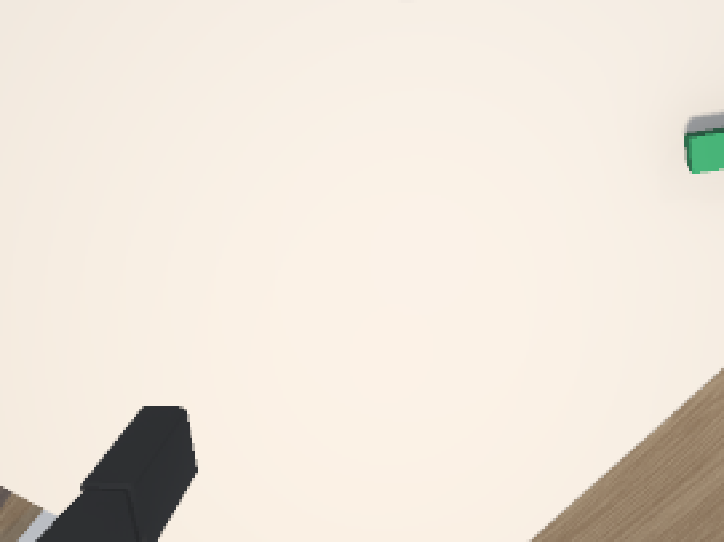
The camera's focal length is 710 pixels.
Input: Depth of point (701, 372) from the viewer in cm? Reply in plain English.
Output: Point (701, 372) lies at roughly 29.7 cm from the camera.
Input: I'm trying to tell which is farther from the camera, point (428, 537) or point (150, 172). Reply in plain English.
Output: Checking point (428, 537) against point (150, 172), the farther from the camera turns out to be point (428, 537).
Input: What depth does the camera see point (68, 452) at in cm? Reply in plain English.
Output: The range from the camera to point (68, 452) is 38.7 cm.
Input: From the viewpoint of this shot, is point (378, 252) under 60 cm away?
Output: yes
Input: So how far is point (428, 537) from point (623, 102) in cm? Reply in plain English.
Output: The 3D distance between point (428, 537) and point (623, 102) comes to 23.9 cm.
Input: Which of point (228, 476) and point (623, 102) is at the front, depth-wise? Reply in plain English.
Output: Looking at point (228, 476) and point (623, 102), what sits nearer the lens is point (623, 102).
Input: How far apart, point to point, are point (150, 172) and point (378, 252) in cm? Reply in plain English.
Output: A string stretched from point (150, 172) to point (378, 252) would measure 9.7 cm.
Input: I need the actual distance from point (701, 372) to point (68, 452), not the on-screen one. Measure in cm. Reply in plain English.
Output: Point (701, 372) and point (68, 452) sit about 30.9 cm from each other.
